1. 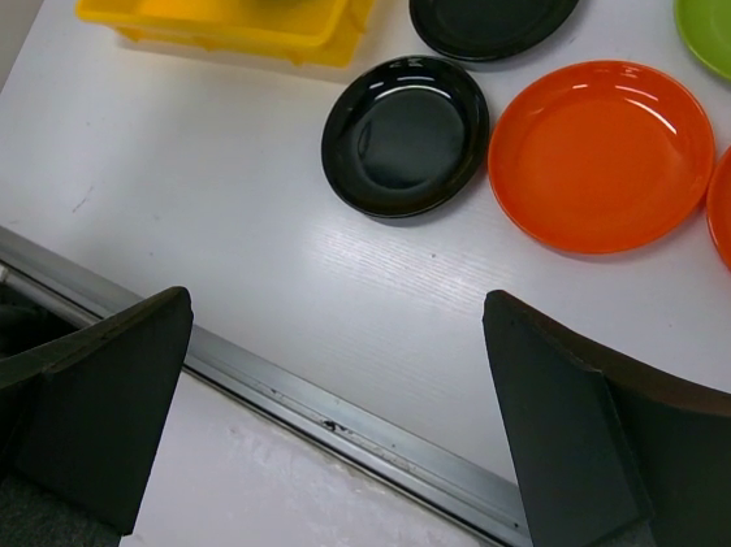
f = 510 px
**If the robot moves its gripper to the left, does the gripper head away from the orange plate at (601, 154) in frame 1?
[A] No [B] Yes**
B

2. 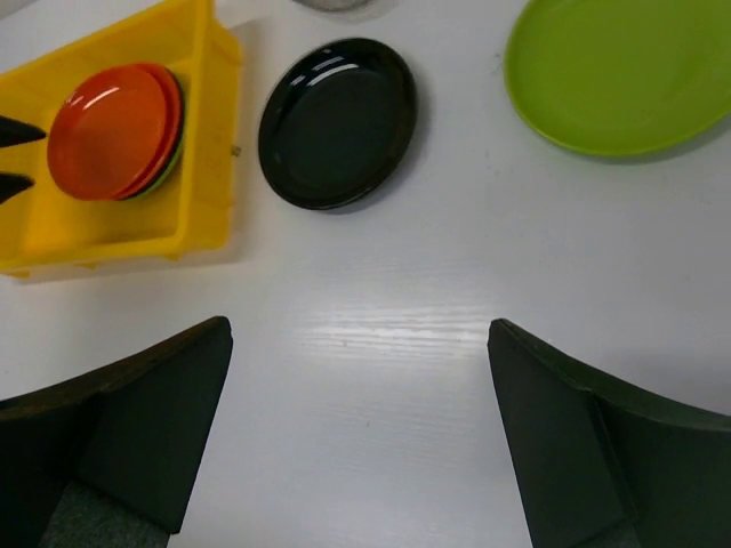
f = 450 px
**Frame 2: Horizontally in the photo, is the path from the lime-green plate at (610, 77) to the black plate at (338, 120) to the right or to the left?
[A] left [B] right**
A

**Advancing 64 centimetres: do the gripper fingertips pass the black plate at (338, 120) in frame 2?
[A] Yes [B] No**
A

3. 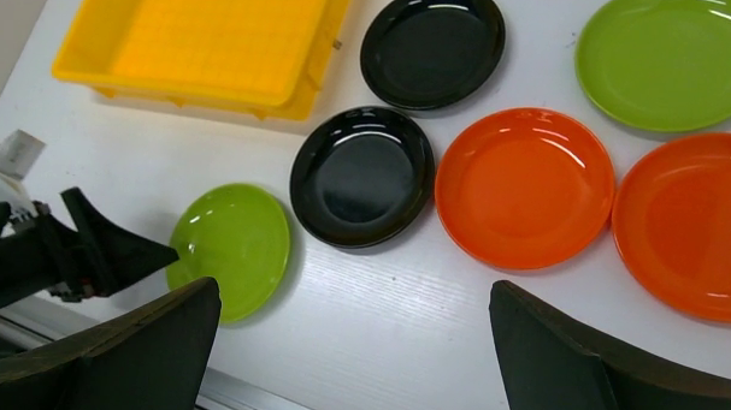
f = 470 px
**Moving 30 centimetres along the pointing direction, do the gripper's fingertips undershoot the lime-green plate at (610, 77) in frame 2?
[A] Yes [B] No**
B

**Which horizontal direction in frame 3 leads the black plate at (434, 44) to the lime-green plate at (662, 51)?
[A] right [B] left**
A

